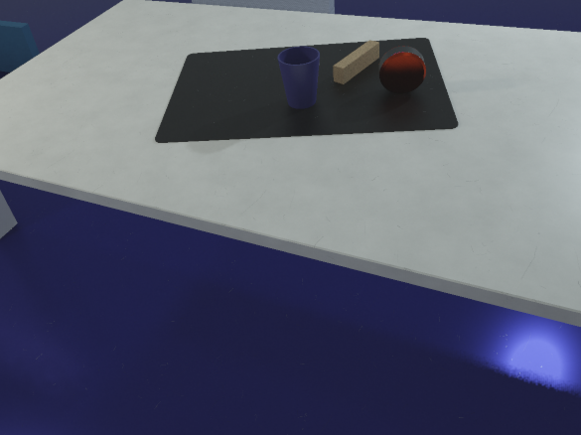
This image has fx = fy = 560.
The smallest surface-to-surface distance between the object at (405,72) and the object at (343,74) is 6.6 cm.
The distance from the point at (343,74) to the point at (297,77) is 13.5 cm.
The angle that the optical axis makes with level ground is 42 deg.
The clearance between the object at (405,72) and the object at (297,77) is 11.5 cm.
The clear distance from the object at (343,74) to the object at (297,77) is 6.3 cm.
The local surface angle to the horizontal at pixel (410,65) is 90 deg.
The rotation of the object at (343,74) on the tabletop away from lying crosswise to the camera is 52 deg.
